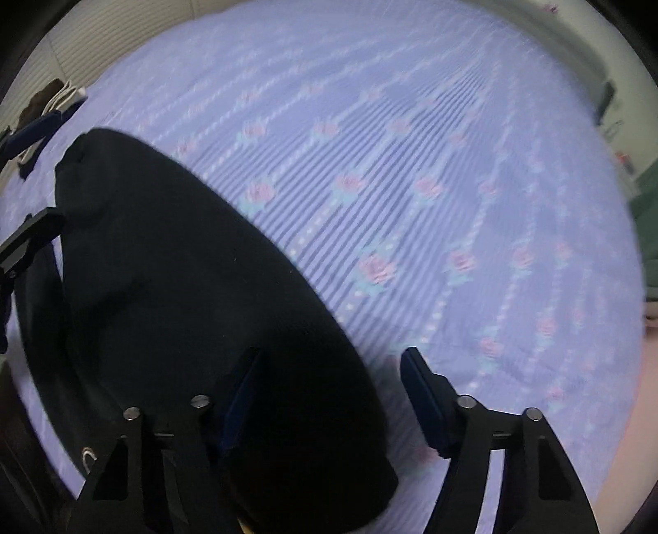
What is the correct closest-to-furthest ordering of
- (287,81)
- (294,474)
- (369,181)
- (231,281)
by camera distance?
(294,474)
(231,281)
(369,181)
(287,81)

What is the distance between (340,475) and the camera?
0.361ft

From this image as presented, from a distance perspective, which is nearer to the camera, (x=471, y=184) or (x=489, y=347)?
(x=489, y=347)

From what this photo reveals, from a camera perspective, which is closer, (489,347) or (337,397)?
(337,397)

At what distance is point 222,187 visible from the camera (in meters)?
0.190

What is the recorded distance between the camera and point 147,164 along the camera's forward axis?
162 millimetres

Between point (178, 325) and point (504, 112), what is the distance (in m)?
0.501

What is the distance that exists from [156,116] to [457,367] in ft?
1.425

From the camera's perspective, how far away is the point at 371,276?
174 mm

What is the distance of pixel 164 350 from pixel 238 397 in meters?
0.086

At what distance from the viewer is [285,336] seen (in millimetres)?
133

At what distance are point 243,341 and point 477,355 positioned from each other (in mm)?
161

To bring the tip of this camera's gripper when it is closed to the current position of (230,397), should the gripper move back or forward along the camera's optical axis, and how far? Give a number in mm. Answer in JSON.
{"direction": "back", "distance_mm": 46}

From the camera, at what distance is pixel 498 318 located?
0.168 m

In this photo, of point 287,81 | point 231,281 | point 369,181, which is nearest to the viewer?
point 231,281

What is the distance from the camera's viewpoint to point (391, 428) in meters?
0.142

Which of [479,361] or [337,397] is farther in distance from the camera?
[479,361]

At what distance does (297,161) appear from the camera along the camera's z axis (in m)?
0.200

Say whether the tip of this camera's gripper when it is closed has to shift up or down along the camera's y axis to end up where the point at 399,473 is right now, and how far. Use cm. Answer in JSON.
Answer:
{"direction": "down", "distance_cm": 9.2}

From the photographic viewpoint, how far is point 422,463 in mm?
134

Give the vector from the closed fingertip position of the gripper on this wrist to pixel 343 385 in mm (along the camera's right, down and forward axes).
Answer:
(5, 18, -1)

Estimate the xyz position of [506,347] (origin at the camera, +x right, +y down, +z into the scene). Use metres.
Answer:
(0.137, 0.051, 0.162)

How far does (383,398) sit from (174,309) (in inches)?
5.71

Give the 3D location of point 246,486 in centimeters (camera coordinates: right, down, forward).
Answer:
(-5.0, 11.8, 10.5)

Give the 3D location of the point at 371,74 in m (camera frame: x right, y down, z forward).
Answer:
(0.053, -0.281, 0.254)

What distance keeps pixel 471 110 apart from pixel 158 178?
1.245 ft

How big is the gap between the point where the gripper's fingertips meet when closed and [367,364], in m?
0.036
